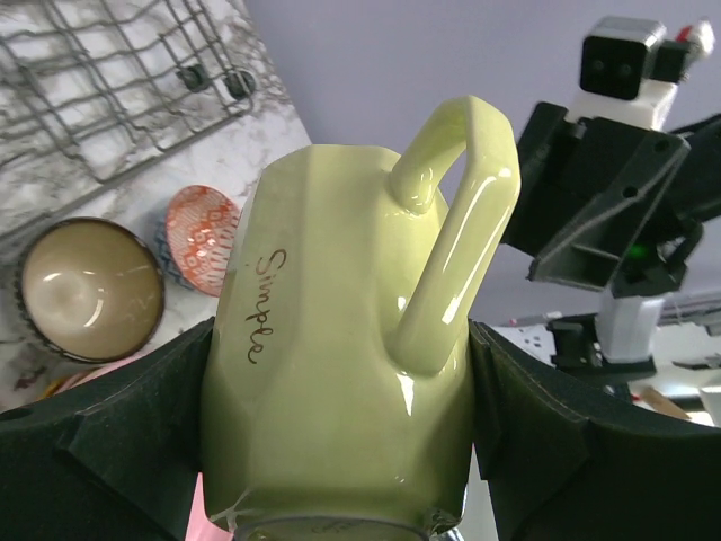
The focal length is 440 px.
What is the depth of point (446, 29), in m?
0.67
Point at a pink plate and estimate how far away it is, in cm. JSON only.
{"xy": [201, 222], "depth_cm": 49.1}
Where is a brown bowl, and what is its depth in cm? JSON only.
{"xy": [88, 286], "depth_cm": 37.3}
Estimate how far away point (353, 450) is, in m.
0.10
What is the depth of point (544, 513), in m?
0.08
